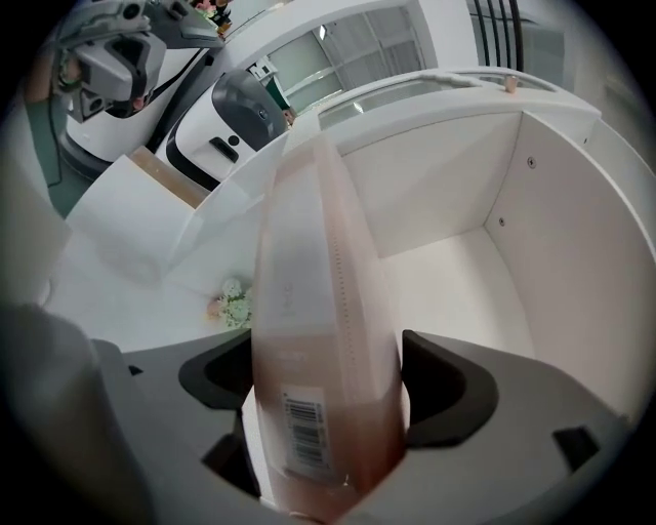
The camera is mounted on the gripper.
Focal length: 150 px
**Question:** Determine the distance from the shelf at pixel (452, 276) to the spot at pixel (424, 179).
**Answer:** About 7.1 inches

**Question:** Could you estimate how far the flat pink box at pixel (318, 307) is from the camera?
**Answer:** About 2.7 inches

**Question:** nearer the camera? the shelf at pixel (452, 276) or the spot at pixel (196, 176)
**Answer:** The shelf at pixel (452, 276)

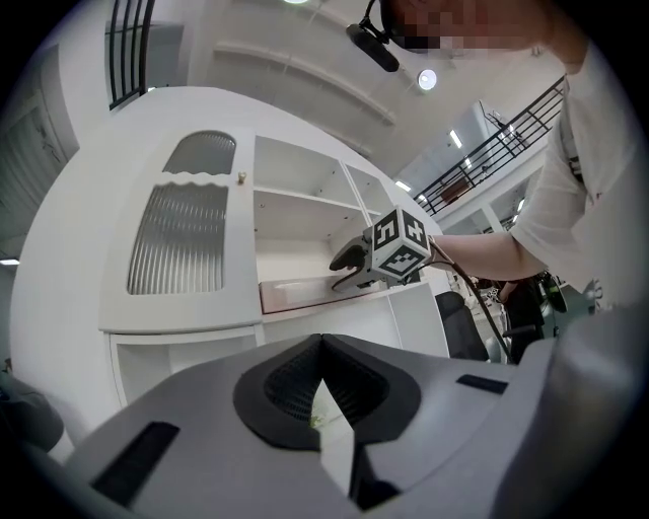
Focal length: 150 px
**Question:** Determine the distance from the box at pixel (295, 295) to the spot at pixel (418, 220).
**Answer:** About 9.8 inches

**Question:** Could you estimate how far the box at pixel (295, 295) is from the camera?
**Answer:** About 11.1 inches

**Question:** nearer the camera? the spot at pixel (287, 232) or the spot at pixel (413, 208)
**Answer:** The spot at pixel (287, 232)

